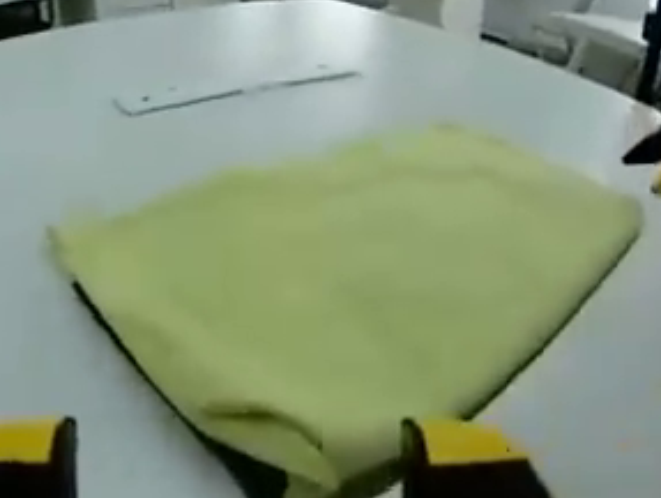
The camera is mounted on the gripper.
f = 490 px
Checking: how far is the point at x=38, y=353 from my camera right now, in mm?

Around 190 mm.

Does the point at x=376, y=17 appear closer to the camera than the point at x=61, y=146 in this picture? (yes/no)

no

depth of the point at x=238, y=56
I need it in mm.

Maybe 623 mm.

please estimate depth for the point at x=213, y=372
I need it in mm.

It's roughly 193 mm from the lens.

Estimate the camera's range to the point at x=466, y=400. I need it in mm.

Maybe 200 mm.

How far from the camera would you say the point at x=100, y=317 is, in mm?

The point at x=100, y=317 sits about 216 mm away.

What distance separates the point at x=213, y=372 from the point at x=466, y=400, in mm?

~109 mm

